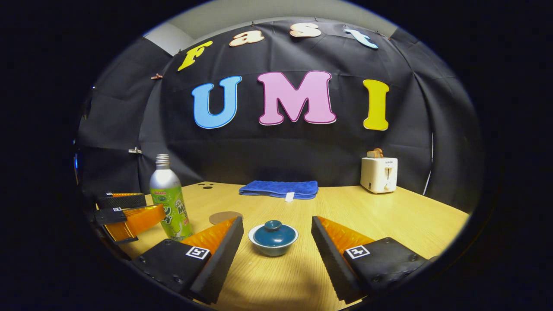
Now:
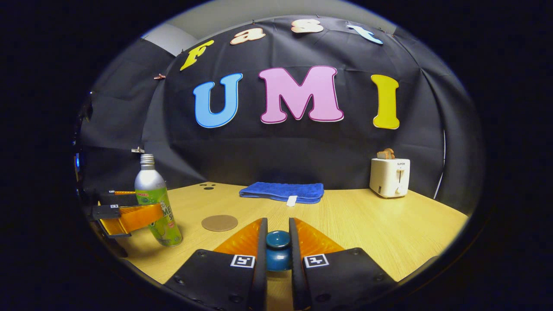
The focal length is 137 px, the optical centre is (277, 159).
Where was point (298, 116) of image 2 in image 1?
[294, 119]
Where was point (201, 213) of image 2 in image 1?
[206, 210]
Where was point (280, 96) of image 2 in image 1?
[277, 99]
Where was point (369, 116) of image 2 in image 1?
[360, 119]
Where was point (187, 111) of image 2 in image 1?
[185, 112]
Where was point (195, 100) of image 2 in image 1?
[194, 101]
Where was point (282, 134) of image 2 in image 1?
[278, 135]
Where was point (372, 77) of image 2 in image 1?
[364, 81]
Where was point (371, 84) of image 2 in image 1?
[363, 88]
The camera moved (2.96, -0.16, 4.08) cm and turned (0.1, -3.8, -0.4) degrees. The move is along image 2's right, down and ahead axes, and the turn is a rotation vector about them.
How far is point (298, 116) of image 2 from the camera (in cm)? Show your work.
Same point in image 1: (294, 119)
Lens distortion: too large to triangulate
Depth ≈ 57.5 cm
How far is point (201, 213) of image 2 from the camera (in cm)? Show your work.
Same point in image 1: (206, 210)
Lens distortion: too large to triangulate
Depth ≈ 35.2 cm
